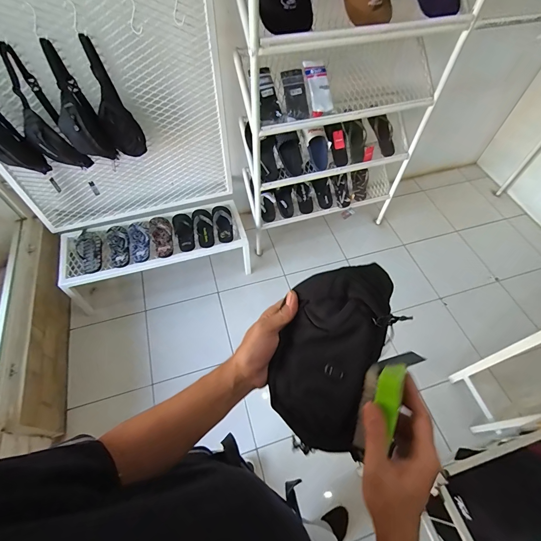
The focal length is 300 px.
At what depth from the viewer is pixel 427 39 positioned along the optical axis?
126.3cm

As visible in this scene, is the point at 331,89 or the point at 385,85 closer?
the point at 331,89

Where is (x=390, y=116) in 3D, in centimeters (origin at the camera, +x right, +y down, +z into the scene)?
(60.2, -77.4, 152.1)

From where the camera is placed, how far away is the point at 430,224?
2.00 m

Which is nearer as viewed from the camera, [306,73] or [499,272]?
[306,73]

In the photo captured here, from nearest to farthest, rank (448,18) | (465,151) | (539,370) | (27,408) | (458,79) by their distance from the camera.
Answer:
1. (448,18)
2. (27,408)
3. (539,370)
4. (458,79)
5. (465,151)

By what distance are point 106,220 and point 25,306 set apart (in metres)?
0.53

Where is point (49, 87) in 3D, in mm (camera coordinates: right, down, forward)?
(-768, -637, 1055)

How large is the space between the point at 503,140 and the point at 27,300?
2876mm

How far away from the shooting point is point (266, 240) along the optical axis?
6.126 feet

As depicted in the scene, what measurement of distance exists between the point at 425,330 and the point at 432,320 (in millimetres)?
62

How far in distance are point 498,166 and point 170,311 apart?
7.700ft

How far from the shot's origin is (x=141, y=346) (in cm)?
155.6

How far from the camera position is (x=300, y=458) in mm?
1266

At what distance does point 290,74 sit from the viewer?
1194mm

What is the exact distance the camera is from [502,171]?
205.3 centimetres

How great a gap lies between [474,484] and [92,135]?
1.69 m

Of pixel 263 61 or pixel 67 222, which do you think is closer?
pixel 263 61

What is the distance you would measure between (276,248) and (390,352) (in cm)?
89.2

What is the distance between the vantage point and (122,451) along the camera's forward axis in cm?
36.6

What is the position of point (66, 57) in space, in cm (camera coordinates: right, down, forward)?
(-68.7, -71.7, 102.1)

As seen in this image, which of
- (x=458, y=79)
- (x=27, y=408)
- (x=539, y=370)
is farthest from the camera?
(x=458, y=79)

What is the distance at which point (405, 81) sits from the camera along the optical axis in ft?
4.58
